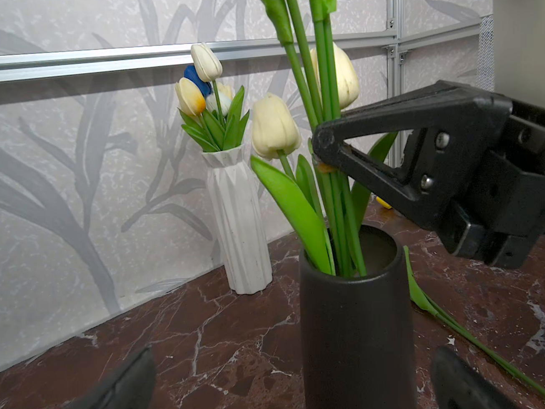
Would shifting the yellow tulip near 189,95 a little to the right in the picture bring it closer to the green stem near 289,45 there? Return JSON. Answer: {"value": "yes"}
Which half of the picture would contain the black vase near 358,368, left or right, after a flip that keeps the left and right edges where they are? Return JSON. Answer: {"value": "right"}
From the viewpoint of someone standing in front of the camera but facing toward the lens, on which side, right or left, does the black vase near 358,368 sit relative to the yellow tulip near 189,95? Return JSON. Answer: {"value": "left"}
Suppose a cable pulls the green stem near 289,45 and the yellow tulip near 189,95 toward the lens at the same speed. Does the green stem near 289,45 arrive first? Return JSON. Answer: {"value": "yes"}
